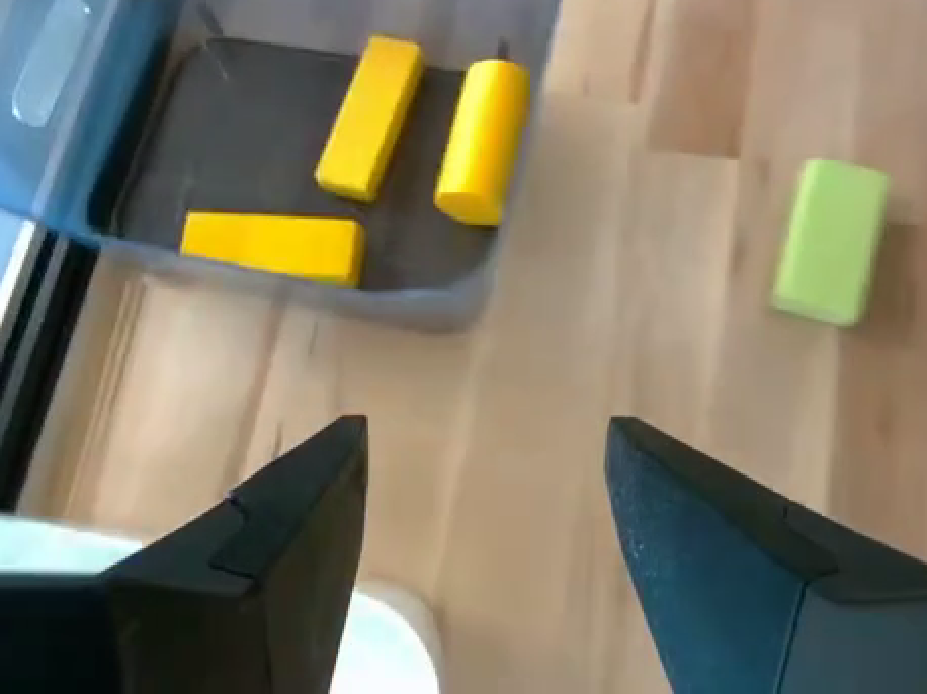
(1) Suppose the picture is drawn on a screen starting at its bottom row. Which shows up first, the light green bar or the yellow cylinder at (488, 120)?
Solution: the light green bar
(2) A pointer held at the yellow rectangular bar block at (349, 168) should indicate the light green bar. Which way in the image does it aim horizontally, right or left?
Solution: right
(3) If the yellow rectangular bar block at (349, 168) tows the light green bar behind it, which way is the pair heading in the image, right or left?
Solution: left
